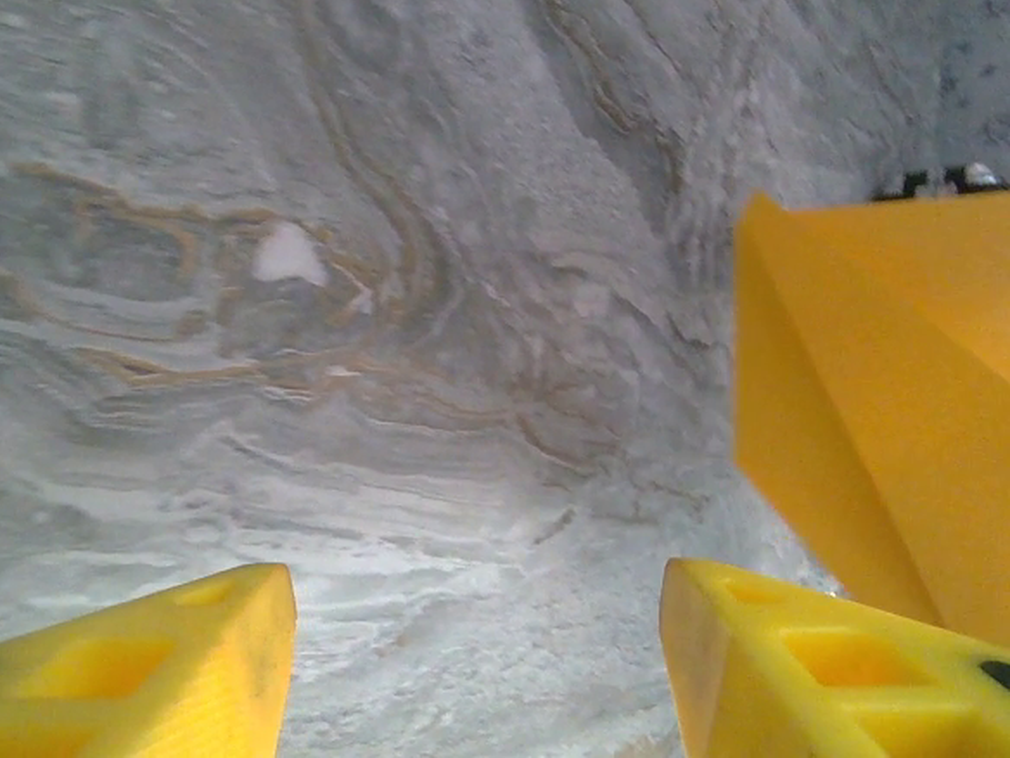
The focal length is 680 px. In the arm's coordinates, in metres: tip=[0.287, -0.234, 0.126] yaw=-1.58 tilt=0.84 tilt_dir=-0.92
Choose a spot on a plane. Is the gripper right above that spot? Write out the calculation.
Plane: at (881, 414)
Where the gripper would land: (194, 486)
Gap right in the image ≈ 0.184 m
Gap up in the image ≈ 0.015 m
Image right, in the arm's axes = (cos(yaw), sin(yaw)) = (cos(-1.58), sin(-1.58)) = (-0.009, -1.000)
Image up, in the arm's axes = (-sin(yaw), cos(yaw)) = (1.000, -0.009)
Move = gap right × image right + gap up × image up = 0.184 × (-0.009, -1.000) + 0.015 × (1.000, -0.009) = (0.013, -0.184) m
New position = tip + move = (0.287, -0.234) + (0.013, -0.184) = (0.300, -0.418) m
Length of the move = √(0.013² + (-0.184)²) = 0.184 m
Lined up (within 0.02 m)? 0.184 ≥ 0.02, so no
